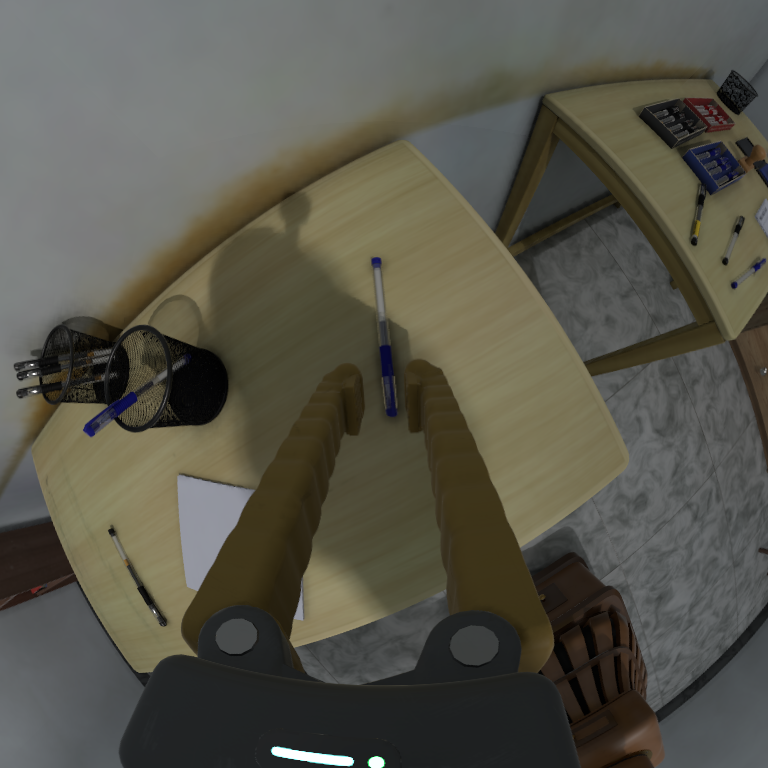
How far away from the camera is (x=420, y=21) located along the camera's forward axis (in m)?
0.179

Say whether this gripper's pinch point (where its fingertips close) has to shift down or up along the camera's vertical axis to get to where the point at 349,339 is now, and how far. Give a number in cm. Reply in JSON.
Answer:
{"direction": "up", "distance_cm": 4.7}

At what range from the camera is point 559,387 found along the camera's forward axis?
28.5 centimetres

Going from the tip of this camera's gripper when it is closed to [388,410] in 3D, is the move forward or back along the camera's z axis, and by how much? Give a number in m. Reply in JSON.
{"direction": "forward", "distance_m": 0.056}

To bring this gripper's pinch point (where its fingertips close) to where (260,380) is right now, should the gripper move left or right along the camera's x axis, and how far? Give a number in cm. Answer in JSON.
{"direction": "left", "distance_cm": 12.2}

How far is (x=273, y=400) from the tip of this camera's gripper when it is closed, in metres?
0.133

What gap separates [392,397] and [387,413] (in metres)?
0.015

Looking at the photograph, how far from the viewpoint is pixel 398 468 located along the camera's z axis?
294mm

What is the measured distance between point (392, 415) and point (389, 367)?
0.137 ft

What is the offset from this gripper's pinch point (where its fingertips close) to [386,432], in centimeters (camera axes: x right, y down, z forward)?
(0.2, 3.8, 6.5)

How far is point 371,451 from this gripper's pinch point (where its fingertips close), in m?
0.086

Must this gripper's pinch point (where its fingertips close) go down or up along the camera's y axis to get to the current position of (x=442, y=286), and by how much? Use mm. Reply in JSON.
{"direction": "up", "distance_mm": 98}

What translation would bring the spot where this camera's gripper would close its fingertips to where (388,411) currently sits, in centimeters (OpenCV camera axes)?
(0.4, 1.9, 5.6)

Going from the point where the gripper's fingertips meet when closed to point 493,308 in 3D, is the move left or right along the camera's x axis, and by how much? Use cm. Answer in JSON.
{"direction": "right", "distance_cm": 10.3}

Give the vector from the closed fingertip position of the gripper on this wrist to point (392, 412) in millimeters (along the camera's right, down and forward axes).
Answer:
(7, 19, 52)

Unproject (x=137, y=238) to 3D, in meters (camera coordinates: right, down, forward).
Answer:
(-0.258, -0.152, 0.260)

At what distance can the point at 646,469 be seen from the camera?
3.056 ft

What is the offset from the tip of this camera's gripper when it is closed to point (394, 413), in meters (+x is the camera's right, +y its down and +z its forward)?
(0.009, 0.020, 0.053)

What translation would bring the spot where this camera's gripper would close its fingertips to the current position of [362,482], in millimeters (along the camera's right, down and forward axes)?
(-20, 85, 63)
